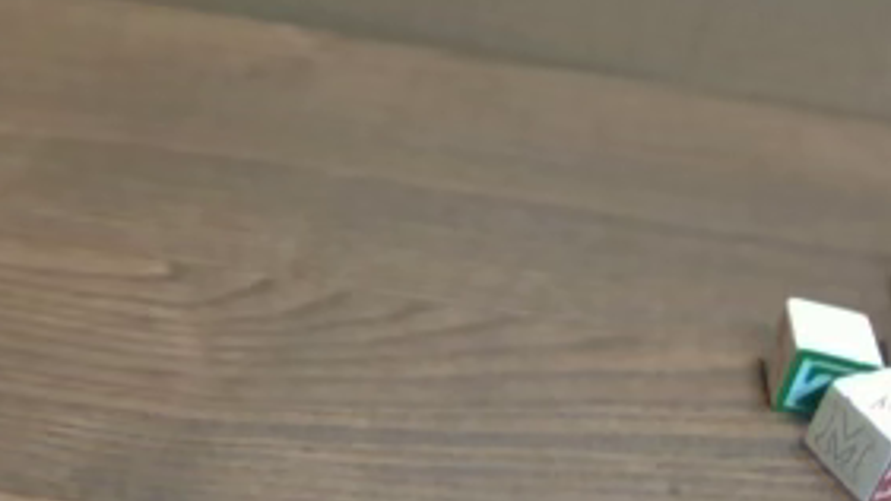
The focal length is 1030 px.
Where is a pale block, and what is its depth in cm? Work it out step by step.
Pixel: (829, 347)
Edges: (812, 411), (838, 309)
Size in the image = sqrt((838 - 812)**2 + (411 - 309)**2) = 105 px
Physical size ~ 3.8 cm
Depth = focal length * physical size / size in the image = 1030 * 3.8 / 105 = 37.3 cm
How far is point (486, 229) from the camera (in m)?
0.455
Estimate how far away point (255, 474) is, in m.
0.319
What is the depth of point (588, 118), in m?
0.568
